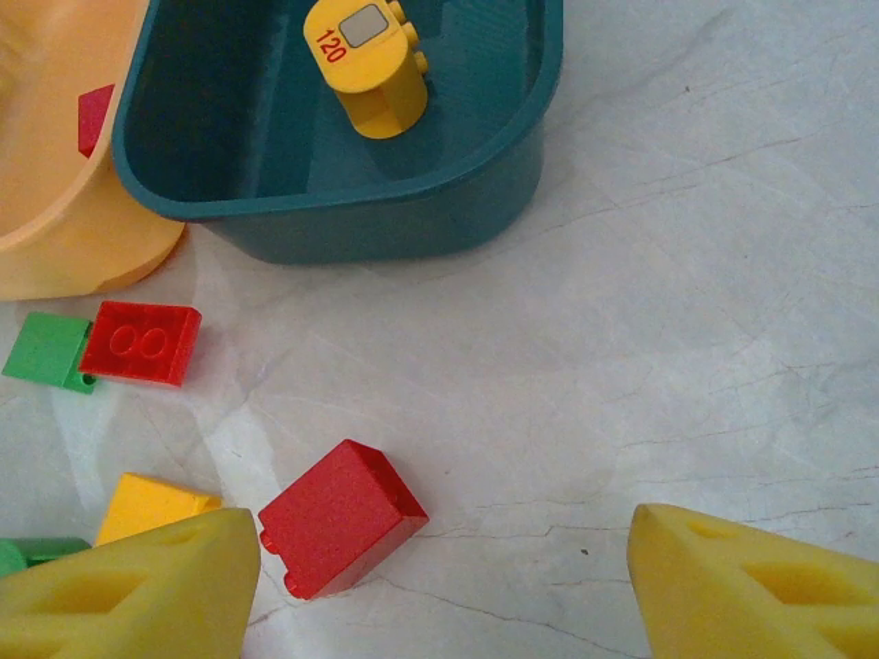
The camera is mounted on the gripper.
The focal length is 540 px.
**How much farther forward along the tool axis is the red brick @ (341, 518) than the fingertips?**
Approximately 5.4cm.

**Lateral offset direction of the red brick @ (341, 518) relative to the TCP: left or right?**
Left.

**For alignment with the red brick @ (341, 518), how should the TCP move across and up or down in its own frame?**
3.0cm to the left and 5.1cm down.

